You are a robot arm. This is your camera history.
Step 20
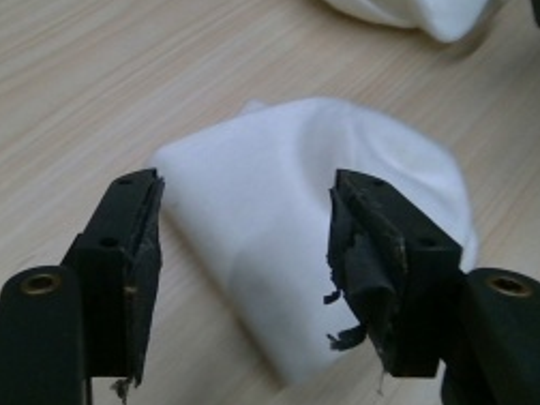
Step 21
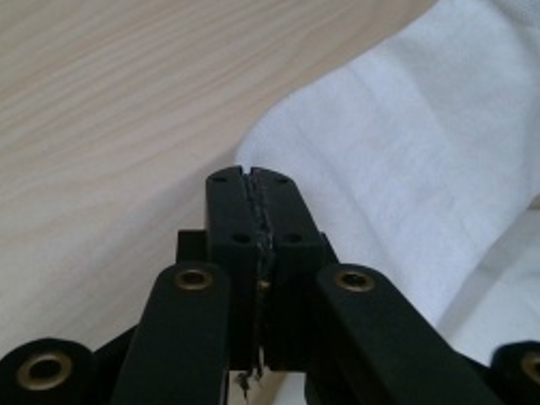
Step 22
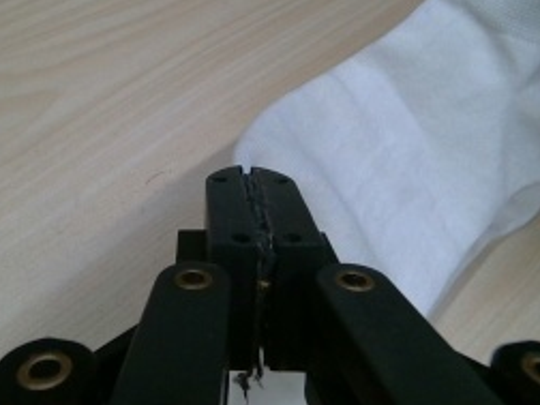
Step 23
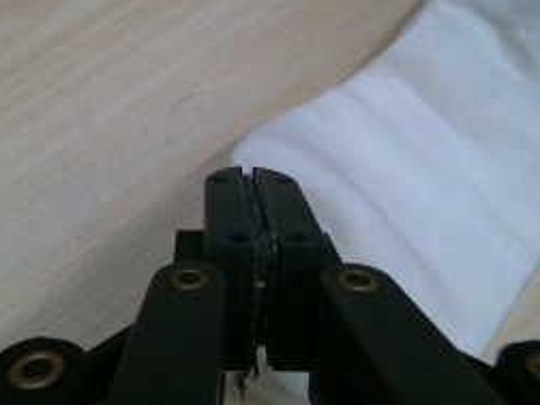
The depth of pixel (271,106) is 0.156 meters.
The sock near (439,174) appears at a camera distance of 0.152 meters.
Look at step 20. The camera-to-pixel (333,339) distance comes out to 0.129 meters.
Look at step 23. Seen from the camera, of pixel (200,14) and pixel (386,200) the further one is pixel (200,14).
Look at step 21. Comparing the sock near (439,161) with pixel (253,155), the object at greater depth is the sock near (439,161).
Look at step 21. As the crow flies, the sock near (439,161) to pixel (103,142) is 0.136 meters.
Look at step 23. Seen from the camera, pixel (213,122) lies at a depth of 0.148 meters.
